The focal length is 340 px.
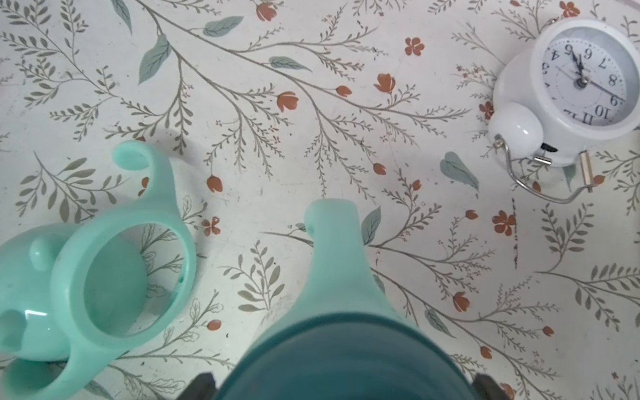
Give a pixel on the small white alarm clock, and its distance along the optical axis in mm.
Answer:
(584, 88), 217 mm

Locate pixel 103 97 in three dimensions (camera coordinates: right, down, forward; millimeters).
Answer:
(-148, -66, 247)

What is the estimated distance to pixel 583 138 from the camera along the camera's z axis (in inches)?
7.97

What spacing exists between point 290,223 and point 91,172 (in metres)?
0.133

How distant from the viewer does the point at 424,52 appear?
0.265 meters

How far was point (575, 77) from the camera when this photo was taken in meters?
0.219

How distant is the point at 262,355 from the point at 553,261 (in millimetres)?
228

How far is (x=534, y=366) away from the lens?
20.4cm

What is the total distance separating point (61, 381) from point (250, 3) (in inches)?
10.06

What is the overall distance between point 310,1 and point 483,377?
0.270 m

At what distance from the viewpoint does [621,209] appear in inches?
9.18

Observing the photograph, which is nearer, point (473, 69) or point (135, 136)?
point (135, 136)

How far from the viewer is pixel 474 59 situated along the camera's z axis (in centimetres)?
26.4

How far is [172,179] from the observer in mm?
208

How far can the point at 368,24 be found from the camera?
0.271 meters

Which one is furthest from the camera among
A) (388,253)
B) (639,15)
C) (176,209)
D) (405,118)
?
(639,15)

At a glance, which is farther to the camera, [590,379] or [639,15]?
[639,15]

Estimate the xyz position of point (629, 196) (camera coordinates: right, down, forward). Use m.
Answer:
(0.229, -0.002, 0.236)

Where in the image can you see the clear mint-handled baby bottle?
(337,274)
